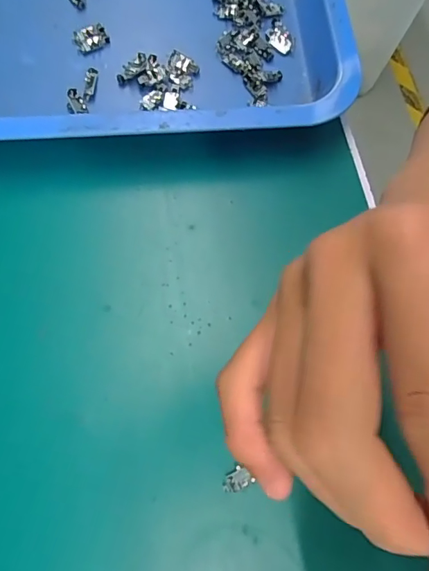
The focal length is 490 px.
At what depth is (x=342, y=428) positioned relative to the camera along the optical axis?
120 mm

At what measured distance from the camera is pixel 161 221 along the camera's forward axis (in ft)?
1.072

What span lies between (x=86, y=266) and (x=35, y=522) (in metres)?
0.144

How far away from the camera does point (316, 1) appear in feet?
1.183

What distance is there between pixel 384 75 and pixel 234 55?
1.101m

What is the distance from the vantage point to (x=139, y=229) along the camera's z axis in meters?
0.323

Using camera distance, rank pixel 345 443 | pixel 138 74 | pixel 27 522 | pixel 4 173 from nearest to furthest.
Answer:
1. pixel 345 443
2. pixel 27 522
3. pixel 4 173
4. pixel 138 74

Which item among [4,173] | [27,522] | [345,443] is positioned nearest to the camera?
[345,443]

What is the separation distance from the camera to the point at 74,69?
0.354 m

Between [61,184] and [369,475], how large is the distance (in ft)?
0.882

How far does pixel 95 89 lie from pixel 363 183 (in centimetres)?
20.9

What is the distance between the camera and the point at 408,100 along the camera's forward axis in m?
1.272

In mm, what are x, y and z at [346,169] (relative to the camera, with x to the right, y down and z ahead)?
(97, -87, 346)

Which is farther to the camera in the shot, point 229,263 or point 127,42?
point 127,42

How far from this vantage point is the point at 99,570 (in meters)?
0.266

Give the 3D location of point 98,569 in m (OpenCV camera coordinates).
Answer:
(-0.059, 0.144, 0.266)

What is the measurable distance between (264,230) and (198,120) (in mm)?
86

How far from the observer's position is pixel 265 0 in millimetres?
379

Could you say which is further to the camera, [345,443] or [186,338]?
[186,338]

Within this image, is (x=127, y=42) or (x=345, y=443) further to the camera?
(x=127, y=42)

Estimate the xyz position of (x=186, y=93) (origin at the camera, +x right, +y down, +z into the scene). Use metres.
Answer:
(-0.021, -0.146, 0.353)

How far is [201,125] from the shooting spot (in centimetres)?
30.7
